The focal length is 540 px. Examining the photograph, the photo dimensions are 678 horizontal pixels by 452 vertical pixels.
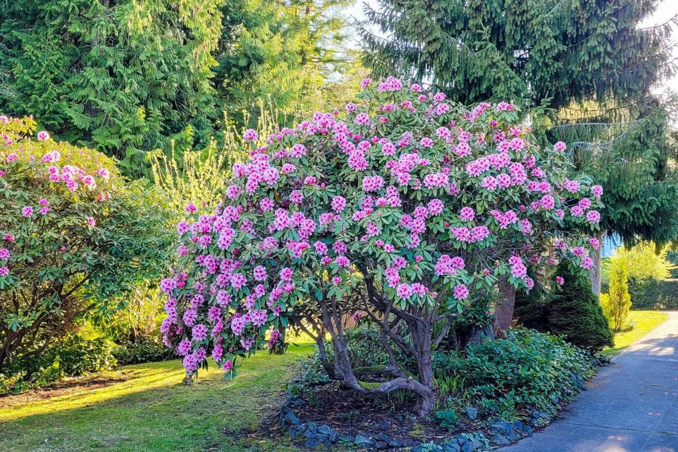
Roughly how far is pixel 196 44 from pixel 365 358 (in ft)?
31.7

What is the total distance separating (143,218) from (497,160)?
3.74m

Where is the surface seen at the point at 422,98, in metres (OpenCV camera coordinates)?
(0.72, -1.10, 4.66)

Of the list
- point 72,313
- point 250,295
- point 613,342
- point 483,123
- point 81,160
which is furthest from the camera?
point 613,342

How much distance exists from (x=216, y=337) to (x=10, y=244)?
8.09ft

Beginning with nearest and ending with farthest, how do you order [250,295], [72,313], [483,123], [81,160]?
[250,295], [483,123], [81,160], [72,313]

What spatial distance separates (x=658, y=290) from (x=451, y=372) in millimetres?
18486

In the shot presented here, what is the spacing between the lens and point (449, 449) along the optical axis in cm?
404

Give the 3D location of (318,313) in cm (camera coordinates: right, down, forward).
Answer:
(-19, 82, 502)

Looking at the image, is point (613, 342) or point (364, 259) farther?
point (613, 342)

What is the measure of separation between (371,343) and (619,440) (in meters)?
2.58

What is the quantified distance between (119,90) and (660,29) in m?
9.92

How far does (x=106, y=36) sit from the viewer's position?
37.8 ft

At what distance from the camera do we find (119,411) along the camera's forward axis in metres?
5.68

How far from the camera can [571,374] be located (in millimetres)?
6336

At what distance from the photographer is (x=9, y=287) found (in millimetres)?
5047

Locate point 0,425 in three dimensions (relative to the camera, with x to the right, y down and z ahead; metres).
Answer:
(-3.27, 1.93, 5.18)

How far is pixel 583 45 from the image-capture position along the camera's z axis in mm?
7410

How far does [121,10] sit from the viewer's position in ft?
37.0

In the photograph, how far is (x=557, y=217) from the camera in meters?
4.14

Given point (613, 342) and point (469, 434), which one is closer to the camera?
point (469, 434)

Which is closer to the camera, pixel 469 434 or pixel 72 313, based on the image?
pixel 469 434

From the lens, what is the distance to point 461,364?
17.7ft
